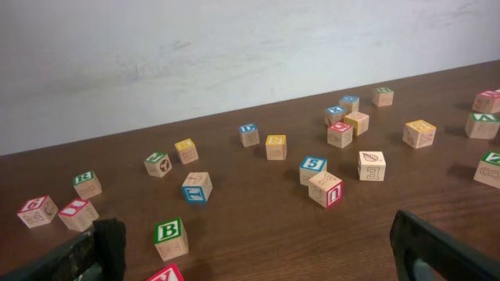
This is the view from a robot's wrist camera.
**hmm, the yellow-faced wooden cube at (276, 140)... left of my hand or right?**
right

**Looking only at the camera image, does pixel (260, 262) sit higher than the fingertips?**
no

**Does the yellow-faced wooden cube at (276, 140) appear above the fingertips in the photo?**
yes

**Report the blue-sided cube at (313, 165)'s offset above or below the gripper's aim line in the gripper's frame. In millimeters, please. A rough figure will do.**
down 112

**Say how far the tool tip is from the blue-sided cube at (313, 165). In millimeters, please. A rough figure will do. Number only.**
269

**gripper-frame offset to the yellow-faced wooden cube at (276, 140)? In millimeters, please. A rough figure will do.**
right 43; down 111; forward 306

